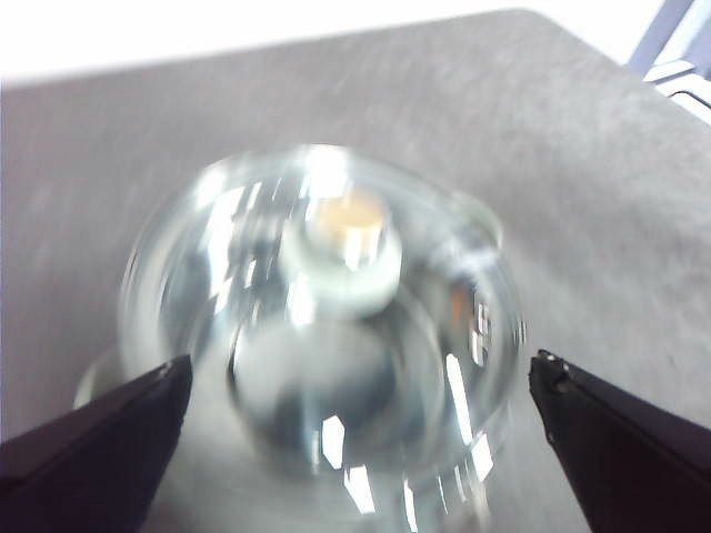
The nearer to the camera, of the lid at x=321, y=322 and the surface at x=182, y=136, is the lid at x=321, y=322.
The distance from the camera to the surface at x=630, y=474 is 93 mm.
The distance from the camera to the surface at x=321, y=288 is 279 mm.
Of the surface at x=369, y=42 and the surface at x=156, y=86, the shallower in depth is the surface at x=156, y=86.
